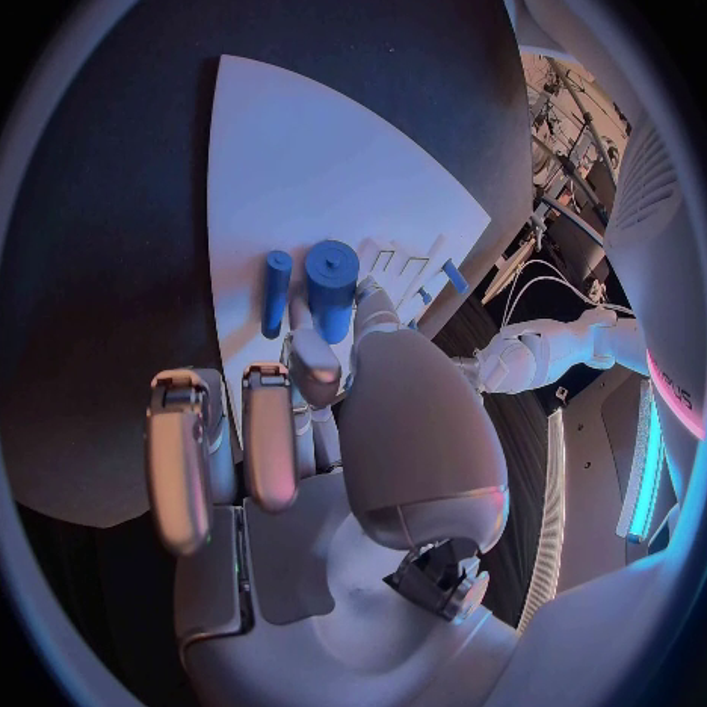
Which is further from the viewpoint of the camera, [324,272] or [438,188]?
[438,188]

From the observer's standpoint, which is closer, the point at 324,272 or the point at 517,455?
the point at 324,272

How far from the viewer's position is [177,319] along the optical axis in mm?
89

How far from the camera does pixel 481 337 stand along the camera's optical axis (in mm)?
1815

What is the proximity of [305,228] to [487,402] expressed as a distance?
171.9 cm

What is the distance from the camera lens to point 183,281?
79 mm

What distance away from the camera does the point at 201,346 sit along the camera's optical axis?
4.49 inches

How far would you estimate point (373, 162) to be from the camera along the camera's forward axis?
0.320 ft

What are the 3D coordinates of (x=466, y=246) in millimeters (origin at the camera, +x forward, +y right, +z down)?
(281, 181, -136)

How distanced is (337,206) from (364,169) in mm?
24

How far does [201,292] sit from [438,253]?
0.810 ft

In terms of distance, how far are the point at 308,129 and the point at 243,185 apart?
34 mm

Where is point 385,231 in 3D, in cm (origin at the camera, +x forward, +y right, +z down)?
(14.9, 2.6, -7.7)

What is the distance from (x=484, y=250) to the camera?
38.4 centimetres

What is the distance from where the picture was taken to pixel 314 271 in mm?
109

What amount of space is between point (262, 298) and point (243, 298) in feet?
0.042

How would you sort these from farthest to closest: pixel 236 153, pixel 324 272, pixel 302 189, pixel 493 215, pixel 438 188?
pixel 493 215 → pixel 438 188 → pixel 324 272 → pixel 302 189 → pixel 236 153

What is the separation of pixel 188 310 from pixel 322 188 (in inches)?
3.63

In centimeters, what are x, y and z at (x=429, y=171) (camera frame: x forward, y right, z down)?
(12.6, 5.9, -11.1)

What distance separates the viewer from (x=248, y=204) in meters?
0.074

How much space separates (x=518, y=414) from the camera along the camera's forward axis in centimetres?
160.6

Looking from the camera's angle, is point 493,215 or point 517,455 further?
point 517,455

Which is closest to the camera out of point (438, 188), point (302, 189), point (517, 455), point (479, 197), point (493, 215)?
point (302, 189)
